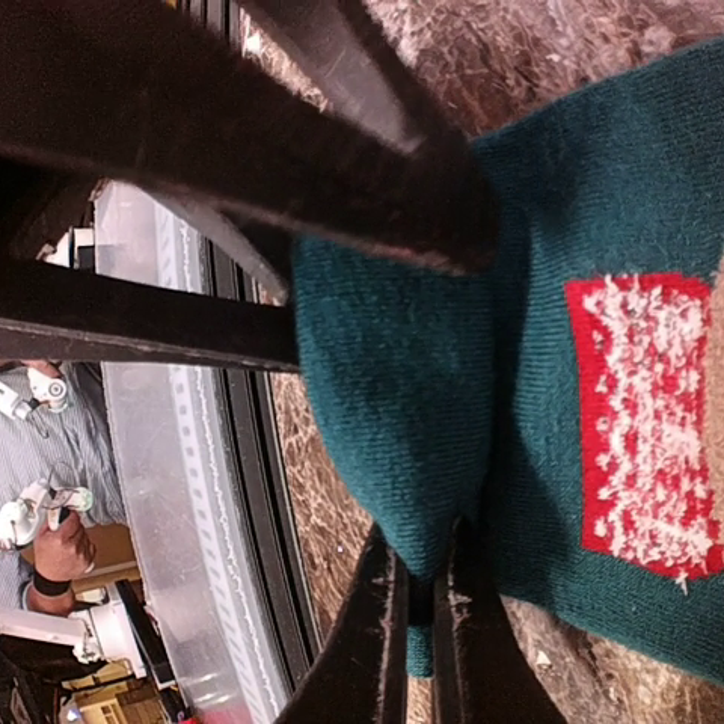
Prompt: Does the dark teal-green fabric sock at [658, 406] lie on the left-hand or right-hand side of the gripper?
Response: right

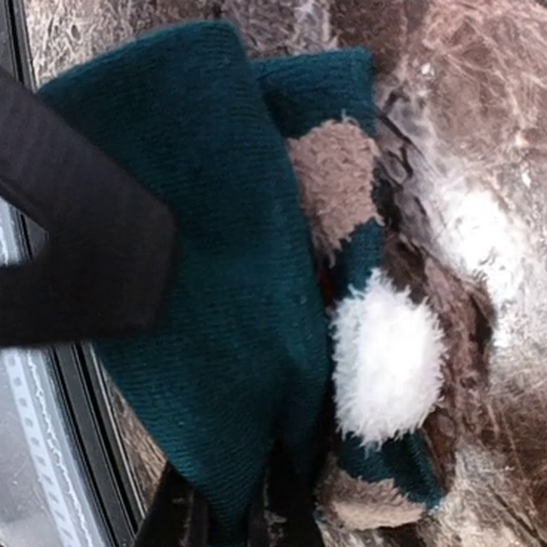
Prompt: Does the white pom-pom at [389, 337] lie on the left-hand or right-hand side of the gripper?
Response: right

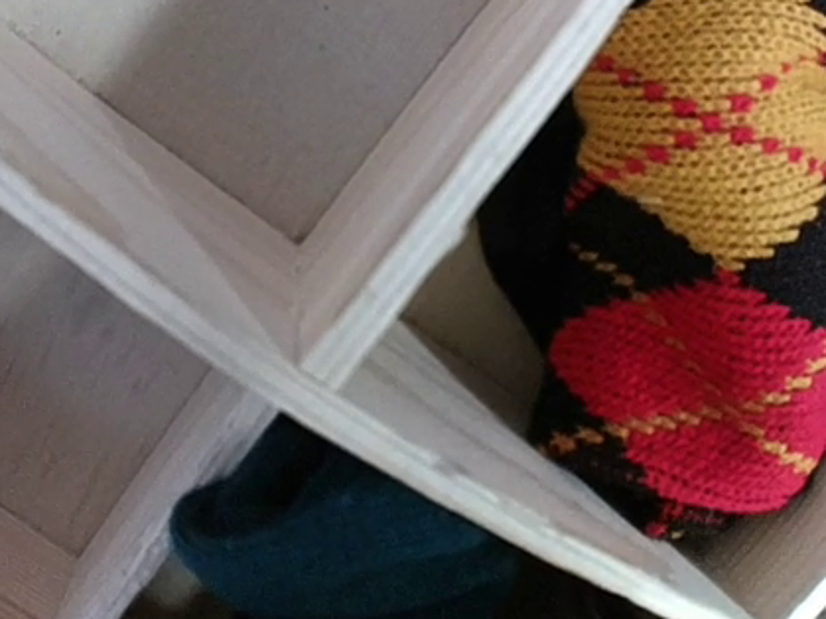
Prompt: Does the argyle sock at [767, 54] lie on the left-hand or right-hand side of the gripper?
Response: right

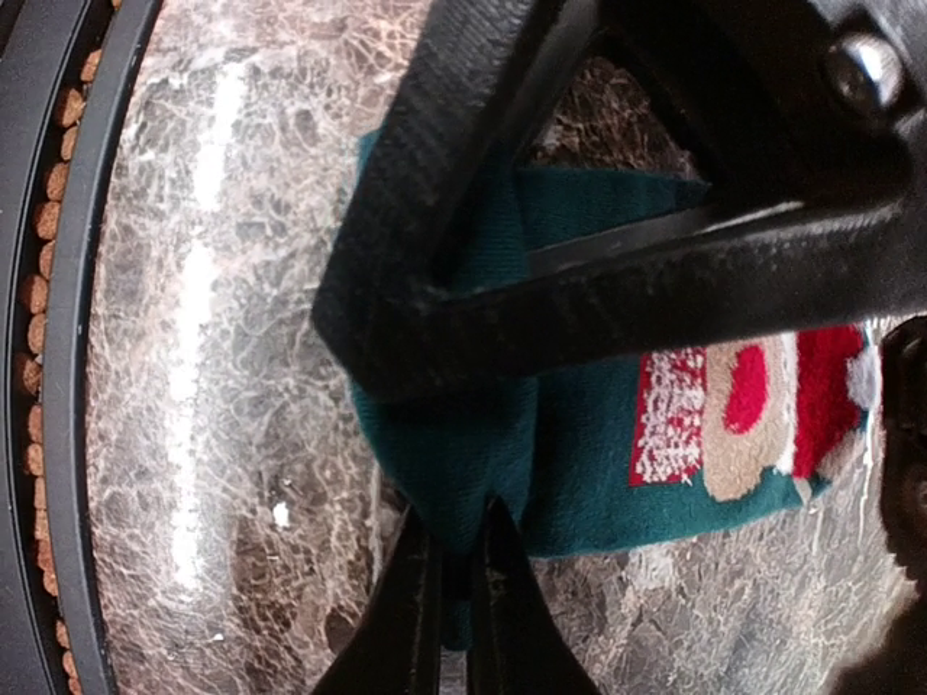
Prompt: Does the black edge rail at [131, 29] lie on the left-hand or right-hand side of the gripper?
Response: left

